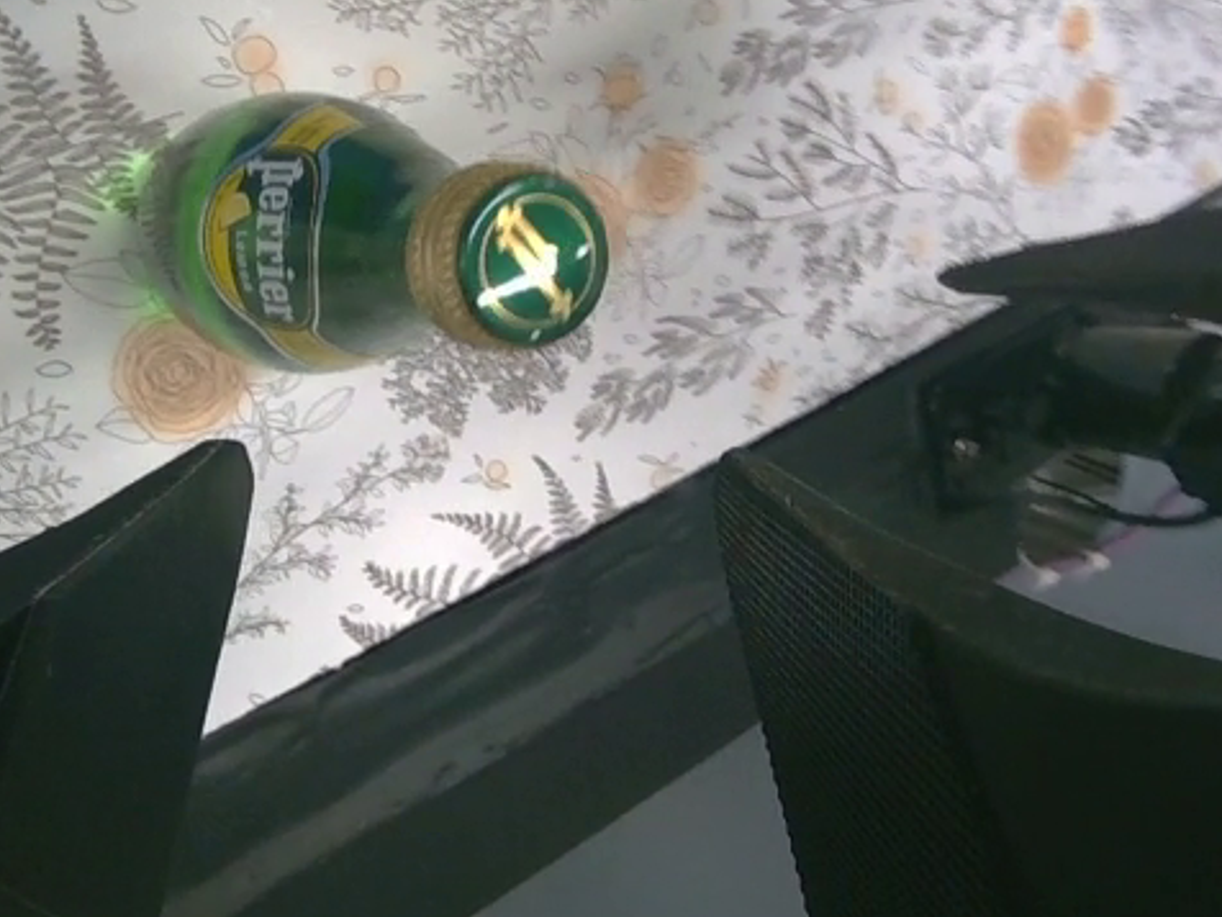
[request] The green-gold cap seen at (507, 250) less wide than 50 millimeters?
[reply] yes
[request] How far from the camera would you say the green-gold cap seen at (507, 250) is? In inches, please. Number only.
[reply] 5.5
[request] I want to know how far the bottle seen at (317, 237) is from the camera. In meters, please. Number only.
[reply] 0.180
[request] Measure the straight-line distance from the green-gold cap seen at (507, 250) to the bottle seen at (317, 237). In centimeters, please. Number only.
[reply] 5.2
